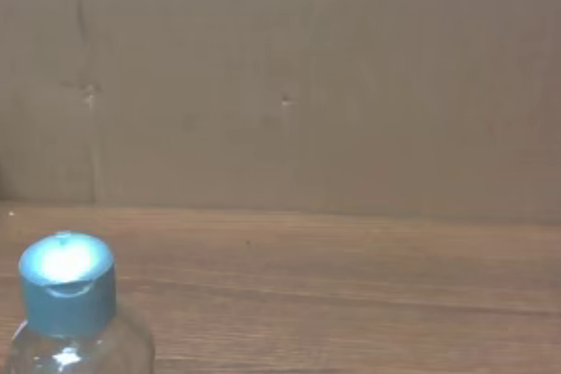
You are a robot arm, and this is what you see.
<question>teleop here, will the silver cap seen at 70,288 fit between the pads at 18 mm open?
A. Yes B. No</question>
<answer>B. No</answer>
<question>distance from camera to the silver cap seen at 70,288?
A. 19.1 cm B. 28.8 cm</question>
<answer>A. 19.1 cm</answer>
